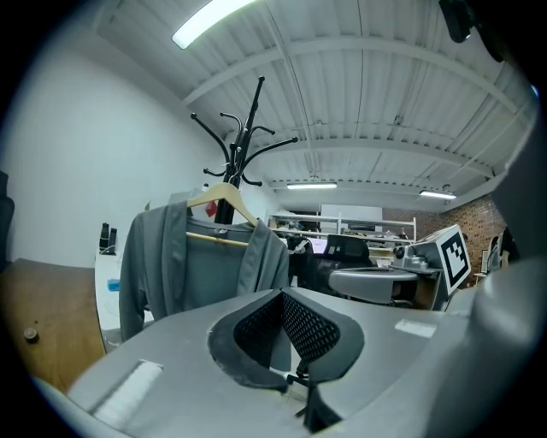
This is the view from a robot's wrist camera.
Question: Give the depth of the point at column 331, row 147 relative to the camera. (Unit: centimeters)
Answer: Somewhere near 179.3 centimeters.

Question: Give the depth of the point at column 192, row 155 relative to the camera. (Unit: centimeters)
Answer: Somewhere near 145.4 centimeters.

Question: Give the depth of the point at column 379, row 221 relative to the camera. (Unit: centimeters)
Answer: Somewhere near 256.1 centimeters.

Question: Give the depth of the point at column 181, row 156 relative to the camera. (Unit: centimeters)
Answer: Somewhere near 130.9 centimeters.

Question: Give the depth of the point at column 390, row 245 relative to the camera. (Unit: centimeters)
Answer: Somewhere near 257.2 centimeters.

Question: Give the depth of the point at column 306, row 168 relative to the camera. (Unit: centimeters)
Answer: Somewhere near 283.8 centimeters.

